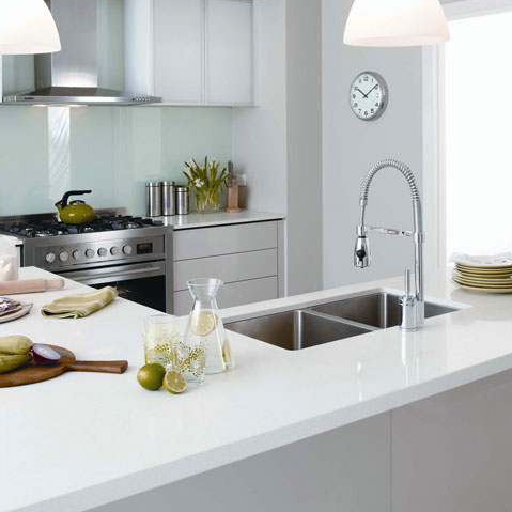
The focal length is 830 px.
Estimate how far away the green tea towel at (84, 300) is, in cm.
256.8
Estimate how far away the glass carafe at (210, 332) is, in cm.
190.2
